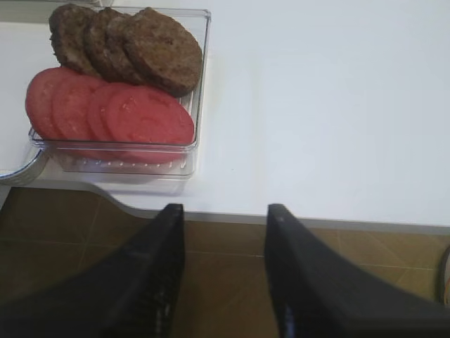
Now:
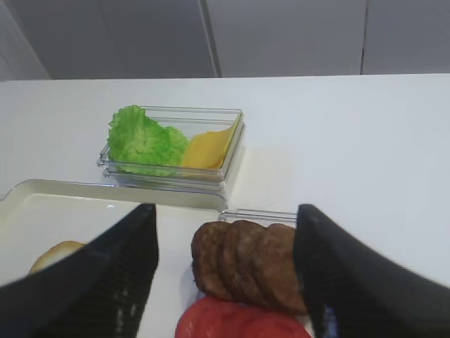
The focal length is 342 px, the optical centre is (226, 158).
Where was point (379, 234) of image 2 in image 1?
[257, 41]
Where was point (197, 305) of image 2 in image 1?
[55, 71]
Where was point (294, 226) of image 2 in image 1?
[171, 16]
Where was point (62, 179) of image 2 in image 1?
out of view
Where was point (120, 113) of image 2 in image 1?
out of view
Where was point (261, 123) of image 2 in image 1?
out of view
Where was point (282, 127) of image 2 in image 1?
out of view
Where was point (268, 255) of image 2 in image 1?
[140, 30]
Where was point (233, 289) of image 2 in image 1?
[102, 65]
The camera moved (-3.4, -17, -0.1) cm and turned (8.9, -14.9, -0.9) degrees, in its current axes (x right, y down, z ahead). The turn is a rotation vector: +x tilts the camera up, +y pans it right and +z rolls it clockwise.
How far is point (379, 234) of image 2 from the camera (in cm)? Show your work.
Same point in image 1: (257, 41)
Lens distortion: small
Without the rotation = (257, 41) rotated by (-8.9, 14.9, 0.9) degrees = (349, 94)
Shift in y = 94 - 234 = -140 px
Pixels from centre = 94 - 158 = -64 px
Depth = (focal length * move down - pixels from centre * move ahead) / shift = (342 * (-17) - (-64) * (-0.1)) / (-140) = (-5814 - 6.4) / (-140) = -5820.4 / (-140) = 41.6 cm
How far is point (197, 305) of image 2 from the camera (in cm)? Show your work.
Same point in image 1: (55, 71)
Lens distortion: small
Without the rotation = (55, 71) rotated by (-8.9, 14.9, 0.9) degrees = (159, 129)
Shift in y = 129 - 305 = -176 px
Pixels from centre = 129 - 158 = -29 px
Depth = (focal length * move down - pixels from centre * move ahead) / shift = (342 * (-17) - (-29) * (-0.1)) / (-176) = (-5814 - 2.9) / (-176) = -5816.9 / (-176) = 33.1 cm
